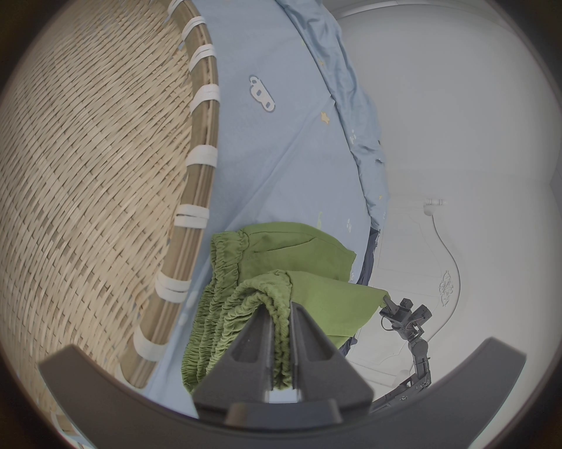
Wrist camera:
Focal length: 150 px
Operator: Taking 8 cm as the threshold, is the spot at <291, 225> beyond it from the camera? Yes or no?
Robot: Yes.
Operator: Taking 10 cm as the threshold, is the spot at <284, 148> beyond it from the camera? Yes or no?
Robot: Yes.
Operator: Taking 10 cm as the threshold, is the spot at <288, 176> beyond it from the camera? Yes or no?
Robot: Yes.
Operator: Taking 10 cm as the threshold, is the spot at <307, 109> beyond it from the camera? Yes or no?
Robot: Yes.
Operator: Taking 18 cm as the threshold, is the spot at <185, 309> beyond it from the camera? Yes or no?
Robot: No.
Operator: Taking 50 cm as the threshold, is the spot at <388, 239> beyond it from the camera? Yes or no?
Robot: Yes.
